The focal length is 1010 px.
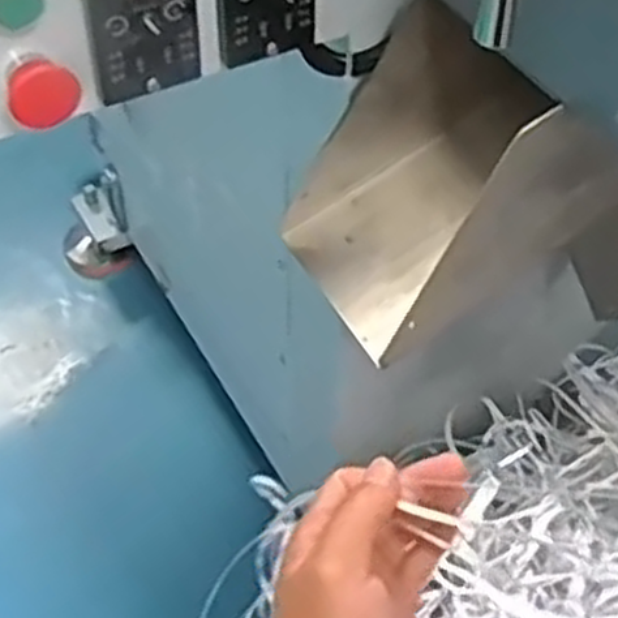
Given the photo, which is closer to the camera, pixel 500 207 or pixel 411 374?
pixel 500 207

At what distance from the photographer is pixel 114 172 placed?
1.549 meters

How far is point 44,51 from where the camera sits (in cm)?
56.5

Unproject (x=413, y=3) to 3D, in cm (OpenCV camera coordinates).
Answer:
(7.0, -20.4, 65.7)

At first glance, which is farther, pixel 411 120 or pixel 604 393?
pixel 604 393

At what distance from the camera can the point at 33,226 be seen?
173.1 centimetres

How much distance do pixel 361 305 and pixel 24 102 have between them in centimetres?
26.0

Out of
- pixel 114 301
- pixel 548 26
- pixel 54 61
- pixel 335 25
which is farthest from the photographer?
pixel 114 301

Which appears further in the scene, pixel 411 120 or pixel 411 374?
pixel 411 374

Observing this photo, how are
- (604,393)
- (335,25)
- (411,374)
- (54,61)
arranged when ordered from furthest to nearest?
(411,374) > (604,393) > (335,25) > (54,61)

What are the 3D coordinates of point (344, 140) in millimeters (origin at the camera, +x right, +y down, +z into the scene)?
(26, -121, 718)

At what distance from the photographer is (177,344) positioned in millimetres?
1591

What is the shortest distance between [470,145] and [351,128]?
103mm

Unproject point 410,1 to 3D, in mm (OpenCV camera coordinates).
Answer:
(67, -204, 655)

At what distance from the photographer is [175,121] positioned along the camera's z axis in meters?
1.231

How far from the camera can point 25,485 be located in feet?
4.719

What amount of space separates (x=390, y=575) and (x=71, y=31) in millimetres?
336

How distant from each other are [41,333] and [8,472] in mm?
231

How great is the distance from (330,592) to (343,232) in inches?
14.34

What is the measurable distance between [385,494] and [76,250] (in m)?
1.362

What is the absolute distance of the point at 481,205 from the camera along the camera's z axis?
606mm

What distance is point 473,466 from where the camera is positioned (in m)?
0.813

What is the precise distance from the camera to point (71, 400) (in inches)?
59.75
